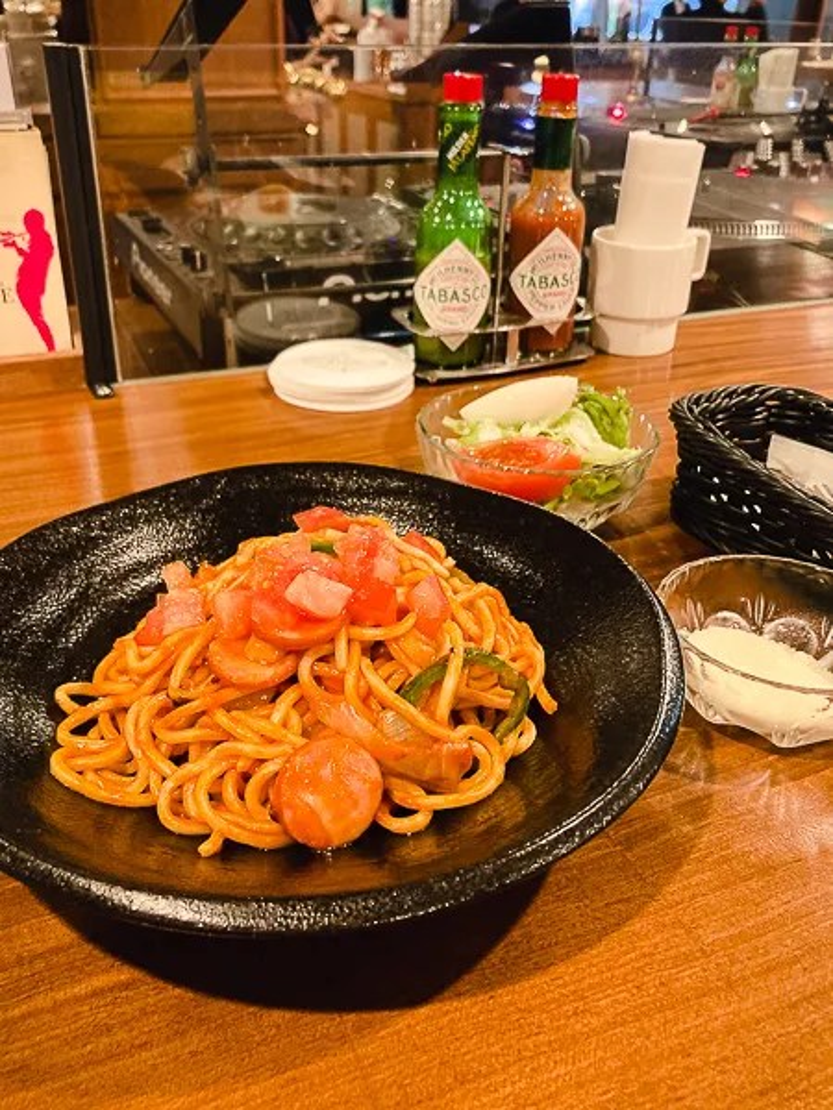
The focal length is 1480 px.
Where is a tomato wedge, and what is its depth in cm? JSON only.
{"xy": [519, 465], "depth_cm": 58.5}
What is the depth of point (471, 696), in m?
0.485
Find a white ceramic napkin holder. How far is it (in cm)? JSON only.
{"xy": [643, 291], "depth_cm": 79.3}
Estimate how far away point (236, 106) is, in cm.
78.4
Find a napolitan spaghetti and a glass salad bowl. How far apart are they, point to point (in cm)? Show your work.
Napolitan spaghetti: pixel (306, 692), depth: about 47.8 cm
Glass salad bowl: pixel (541, 454), depth: about 58.8 cm
Gap across the image: about 12.0 cm
Depth gap = 58.8 - 47.8 = 11.0 cm
Total distance = sqrt(gap across the image^2 + depth gap^2) = sqrt(12.0^2 + 11.0^2) = 16.3 cm
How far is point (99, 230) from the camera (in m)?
0.711
